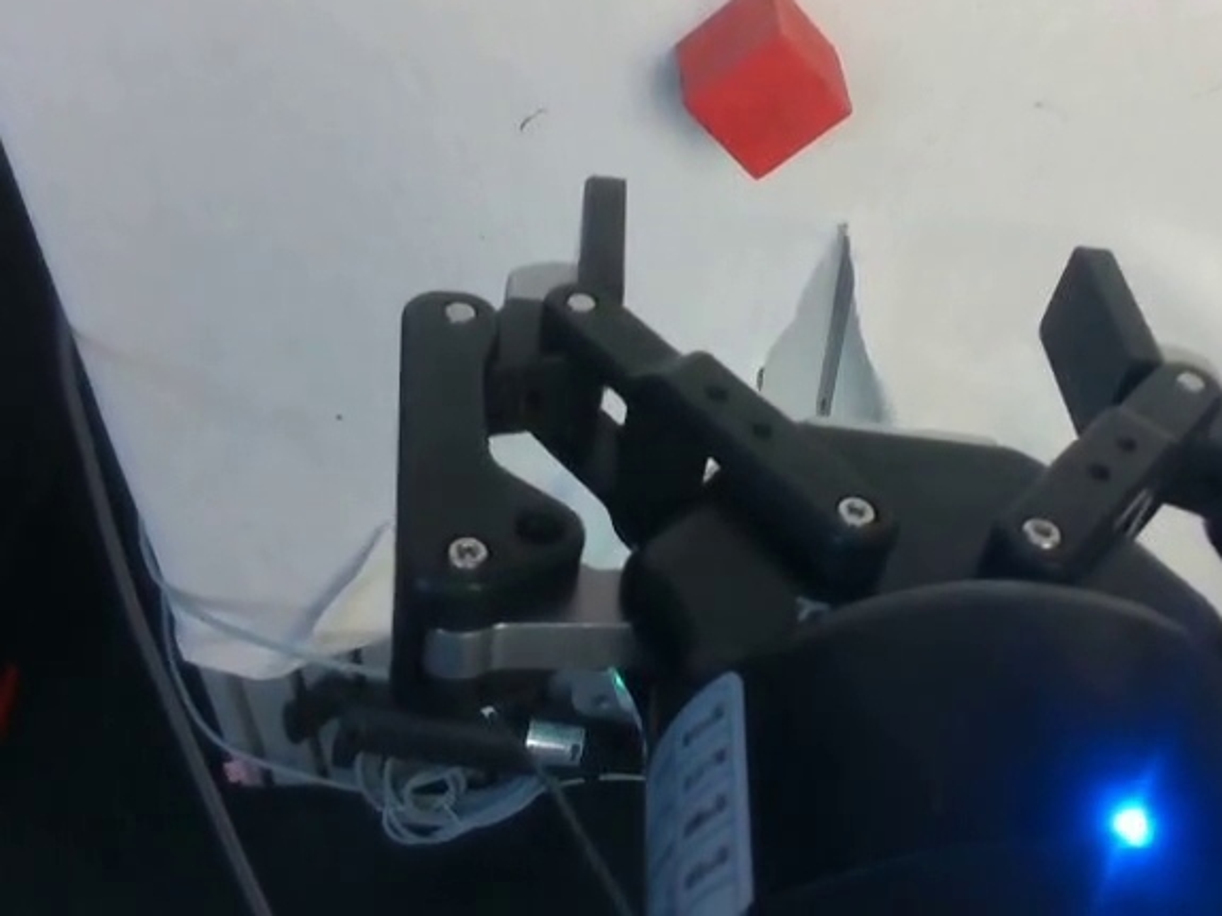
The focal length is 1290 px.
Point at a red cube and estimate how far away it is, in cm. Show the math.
Position in the image: (761, 77)
Endpoints: (712, 18), (810, 140)
Span in the image = √((810 − 712)² + (140 − 18)²) = 156 px
Real span ≈ 6.6 cm
Distance from the camera = focal length × real span / span in the image = 1290 × 6.6 / 156 = 54.6 cm
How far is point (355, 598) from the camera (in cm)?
78.1
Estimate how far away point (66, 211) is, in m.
0.593
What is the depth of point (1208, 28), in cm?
55.6
